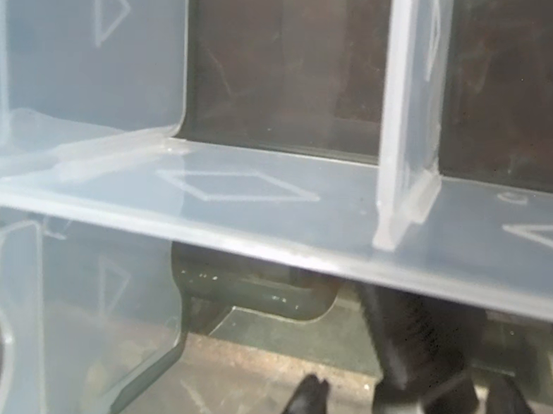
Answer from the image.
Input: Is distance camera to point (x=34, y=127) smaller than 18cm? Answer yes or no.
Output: Yes
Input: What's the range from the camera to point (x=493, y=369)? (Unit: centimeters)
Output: 12.5cm
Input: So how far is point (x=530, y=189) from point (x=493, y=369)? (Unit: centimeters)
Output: 4.8cm
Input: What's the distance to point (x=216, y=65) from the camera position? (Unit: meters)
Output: 0.137m
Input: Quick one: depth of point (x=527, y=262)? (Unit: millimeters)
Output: 68mm
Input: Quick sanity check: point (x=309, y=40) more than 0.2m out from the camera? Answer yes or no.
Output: No
